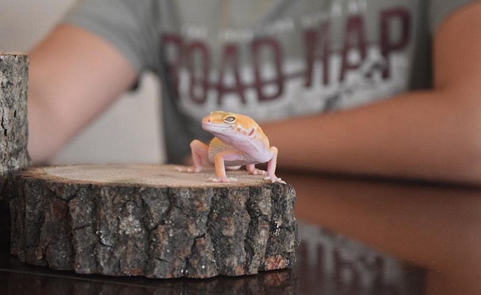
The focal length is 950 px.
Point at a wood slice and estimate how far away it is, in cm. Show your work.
Location: (151, 221)
Endpoints: (13, 213), (295, 228)
Apparent size = sqrt((295 - 13)^2 + (228 - 213)^2) = 282 px
True size ≈ 11.5 cm
Depth = focal length * true size / apparent size = 950 * 11.5 / 282 = 38.7 cm
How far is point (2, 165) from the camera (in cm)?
42.2
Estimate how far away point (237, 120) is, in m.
0.40
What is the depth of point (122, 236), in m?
0.38
